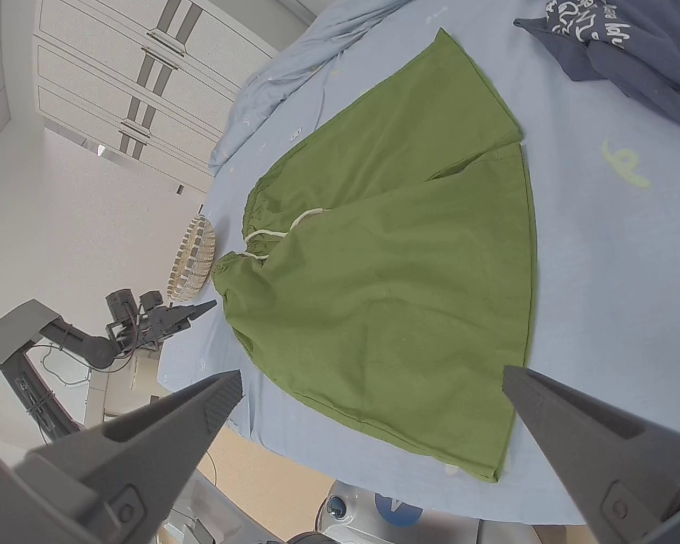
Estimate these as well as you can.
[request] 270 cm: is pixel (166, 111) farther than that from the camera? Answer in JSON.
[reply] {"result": false}
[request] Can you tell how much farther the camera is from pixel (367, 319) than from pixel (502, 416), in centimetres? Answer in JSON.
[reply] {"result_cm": 11.4}
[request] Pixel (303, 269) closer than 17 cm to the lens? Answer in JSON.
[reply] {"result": false}
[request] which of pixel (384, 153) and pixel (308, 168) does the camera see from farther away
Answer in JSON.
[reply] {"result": "pixel (308, 168)"}
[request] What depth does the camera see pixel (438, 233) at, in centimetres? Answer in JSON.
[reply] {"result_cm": 22.8}
